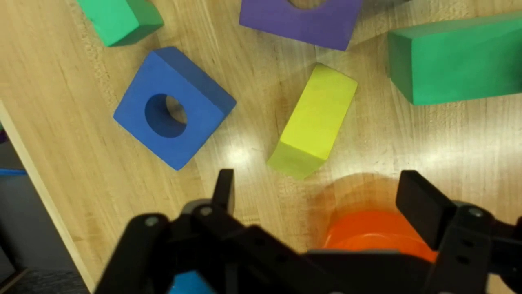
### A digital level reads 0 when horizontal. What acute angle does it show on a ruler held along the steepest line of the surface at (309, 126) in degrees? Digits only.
42

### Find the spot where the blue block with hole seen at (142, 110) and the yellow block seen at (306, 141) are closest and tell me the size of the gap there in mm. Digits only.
47

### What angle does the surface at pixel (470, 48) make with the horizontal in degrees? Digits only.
5

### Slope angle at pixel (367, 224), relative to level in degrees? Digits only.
75

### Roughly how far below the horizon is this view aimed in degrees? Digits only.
64

